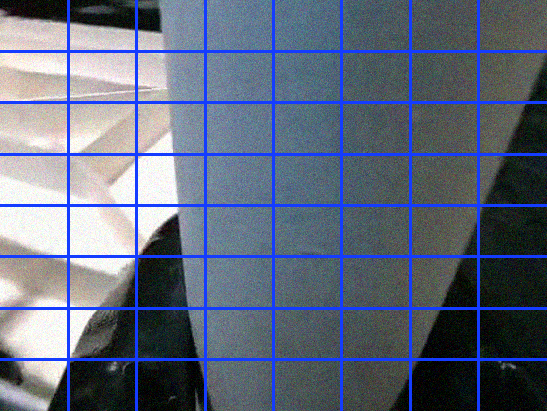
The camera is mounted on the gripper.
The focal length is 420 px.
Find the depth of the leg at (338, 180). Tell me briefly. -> 1.9 in or so.
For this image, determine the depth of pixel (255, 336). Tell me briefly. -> 2.5 in from the camera.
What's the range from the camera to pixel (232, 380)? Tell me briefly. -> Depth: 2.7 in.
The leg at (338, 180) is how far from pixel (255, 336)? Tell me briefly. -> Roughly 1.1 in.
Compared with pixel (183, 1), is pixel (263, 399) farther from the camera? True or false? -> True
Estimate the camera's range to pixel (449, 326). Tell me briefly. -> About 2.8 in.
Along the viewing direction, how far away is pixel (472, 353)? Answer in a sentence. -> Pixel (472, 353) sits about 2.6 in away.
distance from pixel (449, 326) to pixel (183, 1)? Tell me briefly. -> Best guess: 2.5 in.
